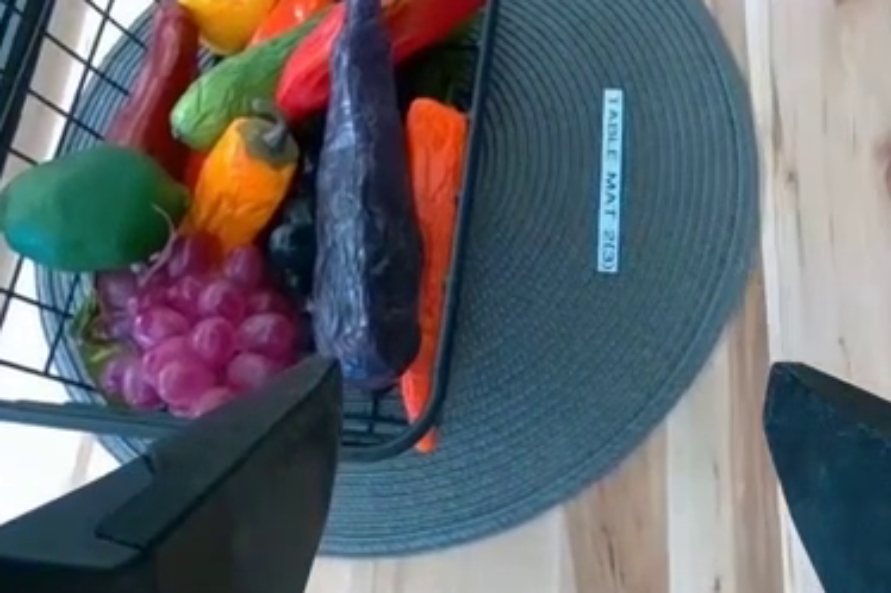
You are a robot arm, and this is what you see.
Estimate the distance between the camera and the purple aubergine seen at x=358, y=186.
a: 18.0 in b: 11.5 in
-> b
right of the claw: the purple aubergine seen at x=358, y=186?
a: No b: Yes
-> a
